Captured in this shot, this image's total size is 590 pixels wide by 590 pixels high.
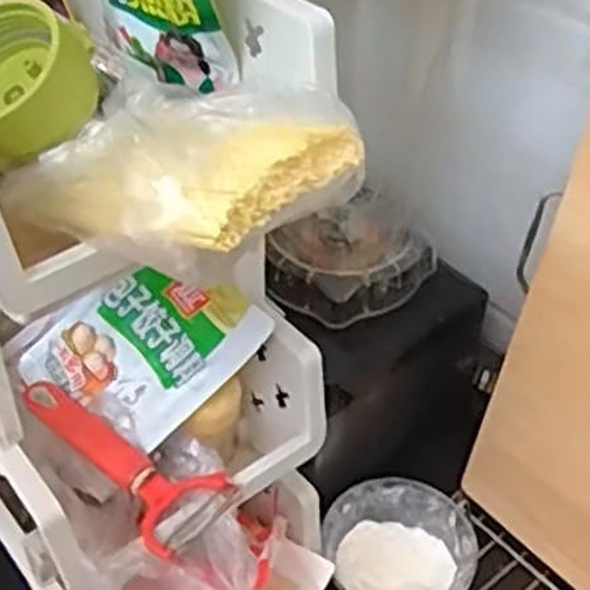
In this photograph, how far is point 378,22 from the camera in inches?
31.12

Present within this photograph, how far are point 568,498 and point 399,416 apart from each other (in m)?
0.151

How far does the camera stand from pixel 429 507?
0.769m

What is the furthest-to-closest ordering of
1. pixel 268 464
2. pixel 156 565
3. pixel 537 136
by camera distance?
pixel 537 136
pixel 268 464
pixel 156 565

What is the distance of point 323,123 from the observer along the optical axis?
15.72 inches

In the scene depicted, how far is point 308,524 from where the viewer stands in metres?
0.694

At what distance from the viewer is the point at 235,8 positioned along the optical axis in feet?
1.456

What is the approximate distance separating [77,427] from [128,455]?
0.125 ft

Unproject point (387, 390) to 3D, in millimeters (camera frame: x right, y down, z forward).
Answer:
(77, 79, 768)

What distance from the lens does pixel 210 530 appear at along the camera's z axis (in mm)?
547

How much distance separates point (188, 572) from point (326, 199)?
10.25 inches

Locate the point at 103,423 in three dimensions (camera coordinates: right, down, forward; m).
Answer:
(-0.126, 0.084, 0.599)

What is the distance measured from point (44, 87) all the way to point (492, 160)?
471mm

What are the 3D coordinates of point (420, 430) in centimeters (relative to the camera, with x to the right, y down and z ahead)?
(11.6, 12.6, 85.9)

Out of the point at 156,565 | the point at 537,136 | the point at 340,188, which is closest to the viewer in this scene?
the point at 340,188

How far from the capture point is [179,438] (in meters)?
0.595

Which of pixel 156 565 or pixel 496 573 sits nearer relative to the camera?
pixel 156 565

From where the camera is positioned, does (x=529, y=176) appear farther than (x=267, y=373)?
Yes

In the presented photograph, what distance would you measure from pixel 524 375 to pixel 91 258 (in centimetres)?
44.6

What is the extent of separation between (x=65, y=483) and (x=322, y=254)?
0.301 metres

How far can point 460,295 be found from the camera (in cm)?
79.2

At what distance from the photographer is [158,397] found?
0.597m

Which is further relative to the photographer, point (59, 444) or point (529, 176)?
point (529, 176)
